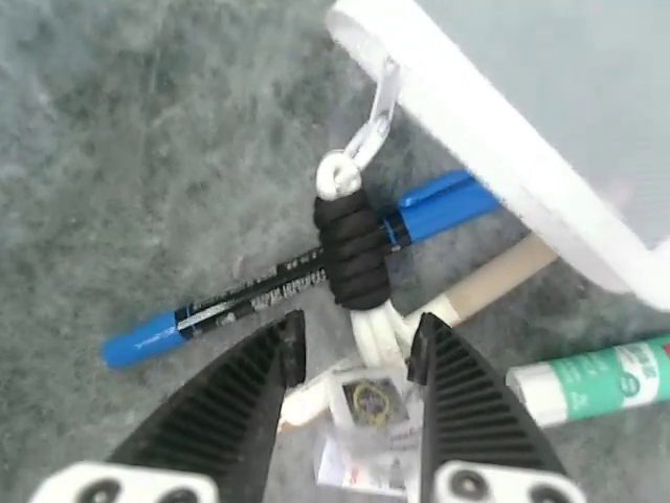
Depth reading at the blue pen seen at <262, 288>, in inches?

5.8 inches

Under 10 inches from the camera, the beige stick seen at <503, 275>?

yes

Camera distance of point <99, 306>, in inches?

5.9 inches

What's the camera depth reading for point <385, 86>, in inches?

5.4 inches

Say the depth of point <329, 55>. Give it in inches.

5.5 inches

Say the depth of point <654, 312>. Give it in inches.

6.4 inches

